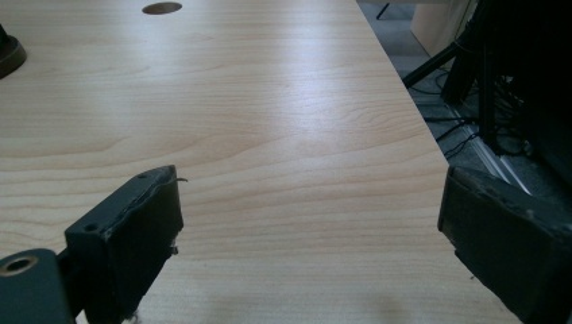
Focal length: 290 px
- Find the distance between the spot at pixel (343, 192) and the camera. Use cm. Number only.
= 15.6
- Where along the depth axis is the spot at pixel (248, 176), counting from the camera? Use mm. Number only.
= 164
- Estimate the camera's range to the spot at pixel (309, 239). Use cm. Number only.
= 13.6
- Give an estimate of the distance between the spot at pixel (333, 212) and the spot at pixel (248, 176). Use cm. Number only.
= 5.1
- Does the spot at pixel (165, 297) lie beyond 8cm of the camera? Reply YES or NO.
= YES
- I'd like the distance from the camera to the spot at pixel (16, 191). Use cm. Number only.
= 15.8
